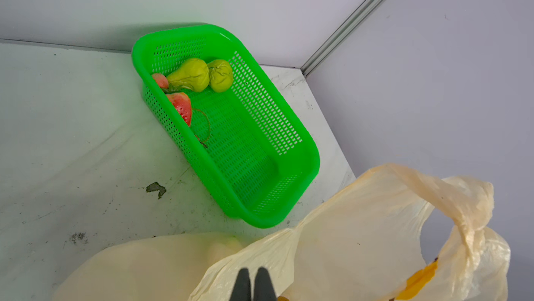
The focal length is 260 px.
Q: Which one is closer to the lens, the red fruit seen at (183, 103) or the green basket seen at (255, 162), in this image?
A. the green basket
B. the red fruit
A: B
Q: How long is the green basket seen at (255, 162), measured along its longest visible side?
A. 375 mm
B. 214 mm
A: A
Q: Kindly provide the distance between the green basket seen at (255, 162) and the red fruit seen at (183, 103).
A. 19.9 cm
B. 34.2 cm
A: A
